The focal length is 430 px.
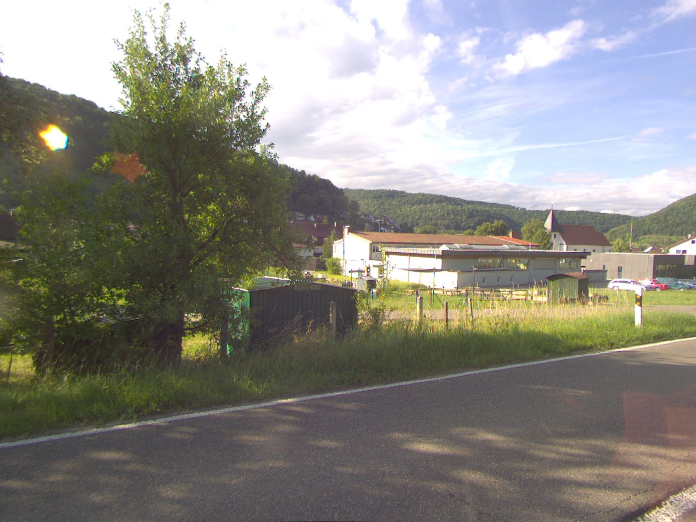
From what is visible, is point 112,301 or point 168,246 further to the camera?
point 112,301

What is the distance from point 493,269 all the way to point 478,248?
3.52 metres

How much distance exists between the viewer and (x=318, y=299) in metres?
9.13

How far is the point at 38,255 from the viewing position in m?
6.00

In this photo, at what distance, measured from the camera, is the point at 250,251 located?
6019 mm

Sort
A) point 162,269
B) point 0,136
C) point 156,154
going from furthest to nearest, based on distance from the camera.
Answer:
point 0,136 → point 156,154 → point 162,269

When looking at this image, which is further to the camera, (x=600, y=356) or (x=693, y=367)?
(x=600, y=356)

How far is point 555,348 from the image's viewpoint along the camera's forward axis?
7.71 m

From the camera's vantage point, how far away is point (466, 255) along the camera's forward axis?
201 ft

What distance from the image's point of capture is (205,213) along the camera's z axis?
25.8 feet

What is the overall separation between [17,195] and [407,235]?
248 feet

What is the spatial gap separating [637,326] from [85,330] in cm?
1087

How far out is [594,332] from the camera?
8654mm

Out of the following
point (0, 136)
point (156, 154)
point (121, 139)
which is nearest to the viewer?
point (121, 139)

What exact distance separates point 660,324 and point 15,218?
13.0 meters

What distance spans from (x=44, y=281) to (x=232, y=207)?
3162 millimetres

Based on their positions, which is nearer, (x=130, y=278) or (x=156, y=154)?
(x=130, y=278)

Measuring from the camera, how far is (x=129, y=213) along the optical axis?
5662mm

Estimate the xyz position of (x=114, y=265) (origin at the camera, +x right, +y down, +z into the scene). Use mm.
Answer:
(-2906, 53, 5169)

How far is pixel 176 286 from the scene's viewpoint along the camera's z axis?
550 cm

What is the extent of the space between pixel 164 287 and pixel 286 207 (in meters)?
3.04

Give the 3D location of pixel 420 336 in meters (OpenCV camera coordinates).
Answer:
(1.16, 1.17, 6.96)

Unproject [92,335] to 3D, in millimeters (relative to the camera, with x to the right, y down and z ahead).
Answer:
(-3919, 1089, 6335)
